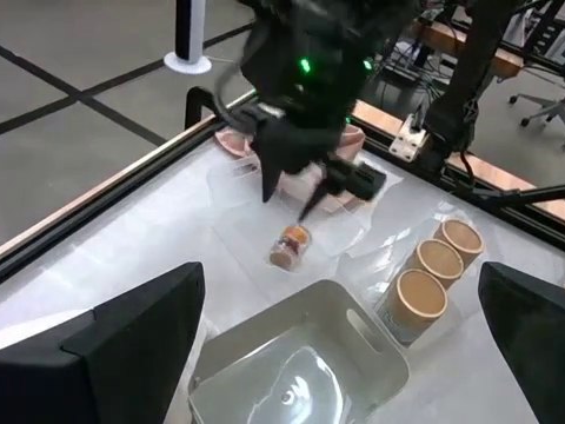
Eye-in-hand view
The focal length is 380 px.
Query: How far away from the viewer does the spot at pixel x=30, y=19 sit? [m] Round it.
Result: About 2.58 meters
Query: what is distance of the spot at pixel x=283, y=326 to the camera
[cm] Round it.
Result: About 44 centimeters
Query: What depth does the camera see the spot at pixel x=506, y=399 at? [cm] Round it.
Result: About 45 centimeters
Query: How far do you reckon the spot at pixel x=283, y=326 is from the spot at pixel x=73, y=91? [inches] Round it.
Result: About 86 inches
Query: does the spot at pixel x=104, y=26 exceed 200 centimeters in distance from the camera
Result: Yes
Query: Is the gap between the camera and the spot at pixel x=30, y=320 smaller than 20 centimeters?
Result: No
